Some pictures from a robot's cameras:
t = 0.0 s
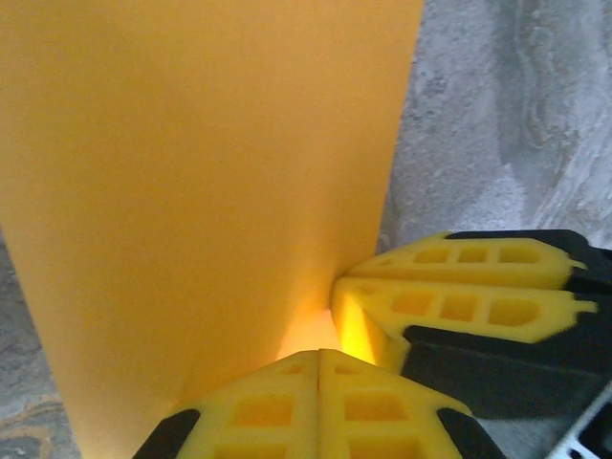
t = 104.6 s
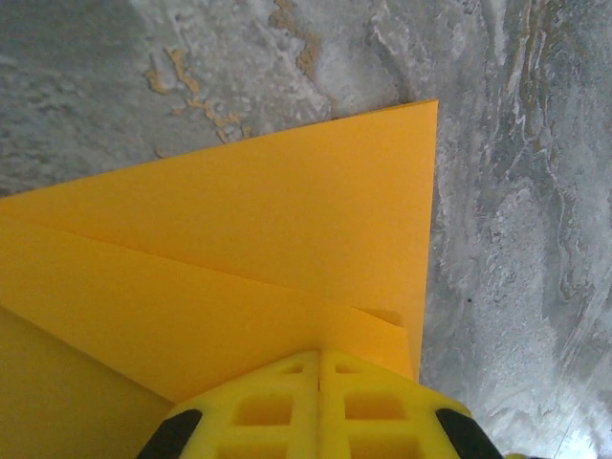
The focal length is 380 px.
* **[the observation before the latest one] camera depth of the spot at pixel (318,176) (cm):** 9.5
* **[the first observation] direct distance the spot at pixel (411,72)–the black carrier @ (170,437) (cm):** 9.7
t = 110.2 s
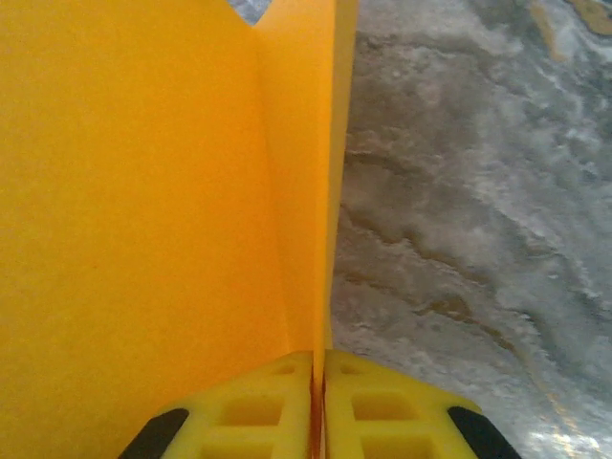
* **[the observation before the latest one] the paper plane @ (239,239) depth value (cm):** 6.8
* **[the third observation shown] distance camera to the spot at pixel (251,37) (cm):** 12.1
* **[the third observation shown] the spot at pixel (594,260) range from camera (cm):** 8.3
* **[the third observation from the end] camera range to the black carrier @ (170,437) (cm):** 5.6
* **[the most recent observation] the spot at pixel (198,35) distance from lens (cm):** 11.7
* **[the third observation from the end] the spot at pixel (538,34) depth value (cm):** 12.5
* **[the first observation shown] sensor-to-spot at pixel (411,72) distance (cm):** 9.8
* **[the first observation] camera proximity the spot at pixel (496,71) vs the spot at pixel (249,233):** spot at pixel (249,233)
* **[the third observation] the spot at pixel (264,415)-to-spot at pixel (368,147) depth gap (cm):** 3.6
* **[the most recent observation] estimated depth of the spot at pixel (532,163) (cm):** 8.6
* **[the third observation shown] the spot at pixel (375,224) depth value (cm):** 11.0
